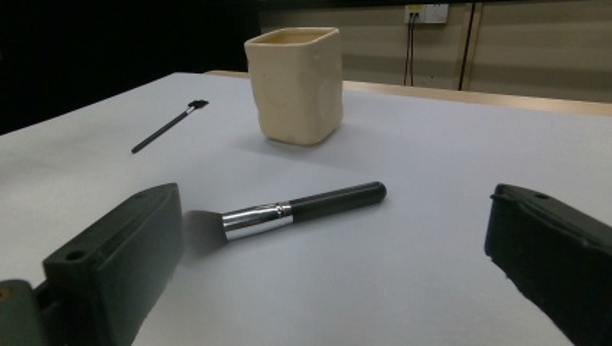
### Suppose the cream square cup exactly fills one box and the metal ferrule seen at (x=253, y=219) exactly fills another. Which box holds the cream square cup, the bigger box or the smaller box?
the bigger box

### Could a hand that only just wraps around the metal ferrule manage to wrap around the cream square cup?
no

